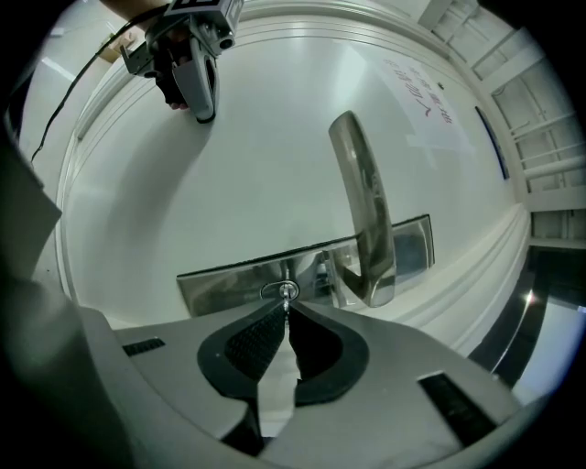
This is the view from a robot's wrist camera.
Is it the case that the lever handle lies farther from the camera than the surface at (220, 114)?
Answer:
No.
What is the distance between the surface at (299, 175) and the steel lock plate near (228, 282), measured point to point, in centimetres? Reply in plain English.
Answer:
In the real scene, the surface at (299, 175) and the steel lock plate near (228, 282) are separated by 14 cm, point to point.
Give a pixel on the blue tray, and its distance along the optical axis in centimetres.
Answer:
I'd need a view that shows the blue tray, and this one doesn't.
